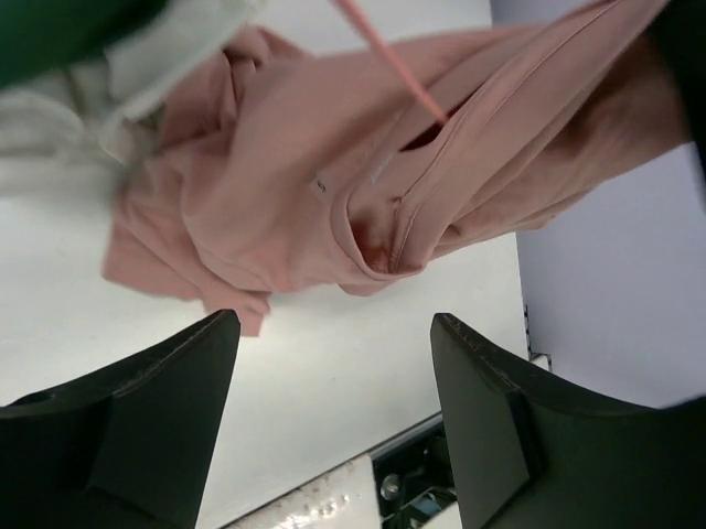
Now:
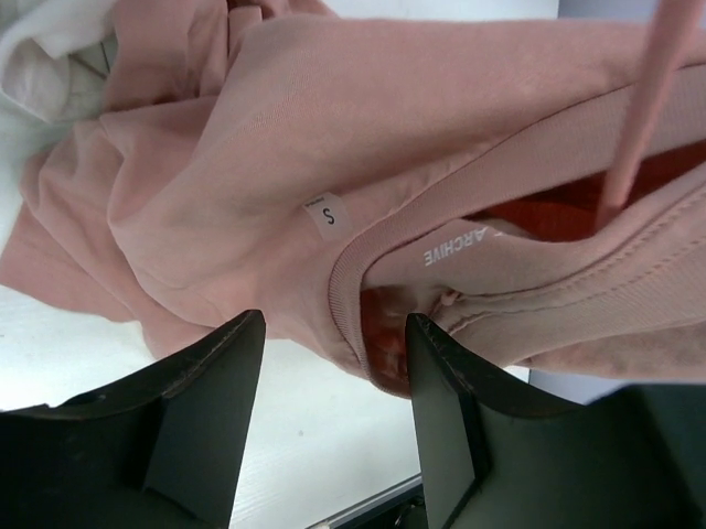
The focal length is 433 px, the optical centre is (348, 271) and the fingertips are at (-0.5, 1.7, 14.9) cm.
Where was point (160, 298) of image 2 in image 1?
[220, 272]
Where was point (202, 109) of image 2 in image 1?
[226, 135]
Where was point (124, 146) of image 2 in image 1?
[183, 168]
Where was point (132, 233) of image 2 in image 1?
[197, 225]
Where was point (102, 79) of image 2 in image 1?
[153, 129]
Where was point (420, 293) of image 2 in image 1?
[383, 209]
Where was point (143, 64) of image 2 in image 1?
[183, 114]
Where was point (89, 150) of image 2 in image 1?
[160, 176]
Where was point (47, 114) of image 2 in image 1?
[125, 159]
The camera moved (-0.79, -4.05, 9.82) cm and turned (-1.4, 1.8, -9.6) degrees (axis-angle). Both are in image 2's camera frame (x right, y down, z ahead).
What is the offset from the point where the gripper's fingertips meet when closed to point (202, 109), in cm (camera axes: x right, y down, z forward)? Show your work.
In image 1: (226, 135)
Lens distortion: small
Corrected for the turn = (226, 135) rotated by (1.4, -1.8, 9.6) degrees = (236, 102)
Shift in x = 236 − 202 = 34 px
Pixels from centre = 236 − 348 = -112 px
Depth = (focal length × move right − pixels from centre × move ahead) / shift = (433 × (-0.79) − (-112) × 9.82) / 34 = (-342.07 − (-1099.84)) / 34 = 757.77 / 34 = 22.3 cm
Right of the camera = (x − centre x) × depth / focal length = (202 − 348) × 22.3 / 433 = -7.5 cm
Down from the camera = (y − centre y) × depth / focal length = (109 − 271) × 22.3 / 433 = -8.3 cm
Offset = (right, down, depth) − fingertips = (-7.5, -8.3, 22.3) − (-0.5, 1.7, 14.9) = (-7.0, -10.0, 7.4) cm
Is that point where the fingertips would close? no
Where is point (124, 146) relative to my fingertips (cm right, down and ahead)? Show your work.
In image 1: (183, 168)
Lens distortion: small
Corrected for the turn = (183, 168) rotated by (1.4, -1.8, 9.6) degrees = (187, 128)
Shift in x = 187 − 124 = 63 px
Pixels from centre = 187 − 348 = -161 px
Depth = (focal length × move right − pixels from centre × move ahead) / shift = (433 × (-0.79) − (-161) × 9.82) / 63 = (-342.07 − (-1581.02)) / 63 = 1238.95 / 63 = 19.7 cm
Right of the camera ≈ -10.3 cm
Down from the camera ≈ -5.8 cm
Offset = (right, down, depth) − fingertips = (-10.3, -5.8, 19.7) − (-0.5, 1.7, 14.9) = (-9.8, -7.5, 4.8) cm
Is that point where the fingertips would close? no
